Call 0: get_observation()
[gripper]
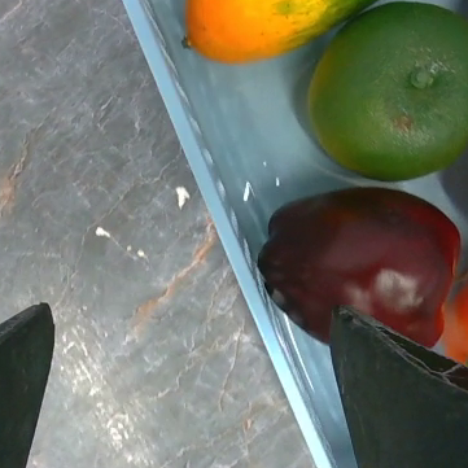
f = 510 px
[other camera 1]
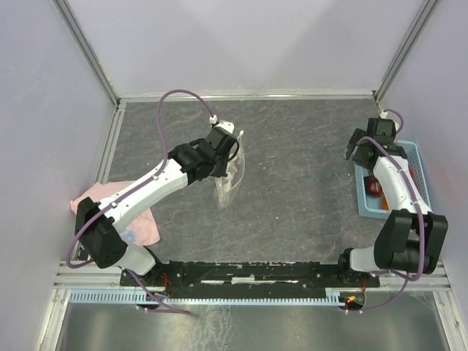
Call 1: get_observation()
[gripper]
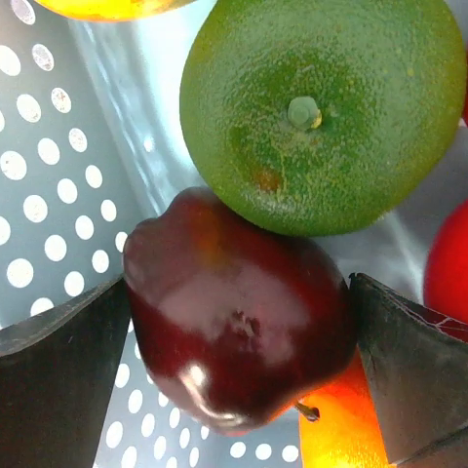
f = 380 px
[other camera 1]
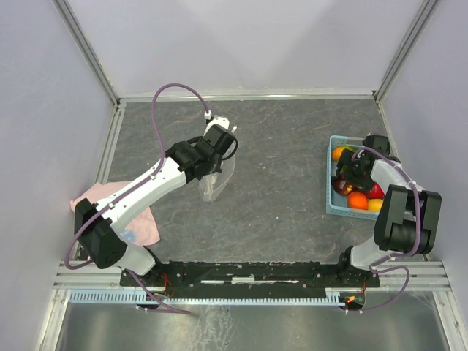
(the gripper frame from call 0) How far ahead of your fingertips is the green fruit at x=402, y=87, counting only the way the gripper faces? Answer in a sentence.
The fingertips would draw level with the green fruit at x=402, y=87 after a forward move of 3.9 in.

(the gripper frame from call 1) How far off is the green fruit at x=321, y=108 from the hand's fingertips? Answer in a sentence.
The green fruit at x=321, y=108 sits 3.2 in from the gripper's fingertips.

